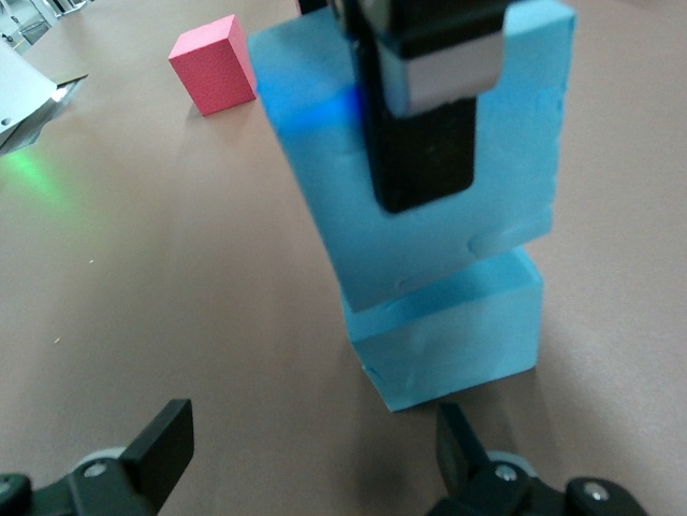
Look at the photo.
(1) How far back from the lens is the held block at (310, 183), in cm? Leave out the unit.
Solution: 8.8
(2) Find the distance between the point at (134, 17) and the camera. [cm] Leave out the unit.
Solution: 75.8
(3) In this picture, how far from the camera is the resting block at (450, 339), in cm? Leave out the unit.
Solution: 14.2
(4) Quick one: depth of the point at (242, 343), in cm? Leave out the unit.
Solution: 21.9
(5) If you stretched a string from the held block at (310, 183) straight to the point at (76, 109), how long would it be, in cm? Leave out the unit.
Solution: 58.0
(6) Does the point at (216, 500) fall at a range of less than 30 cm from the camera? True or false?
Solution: True
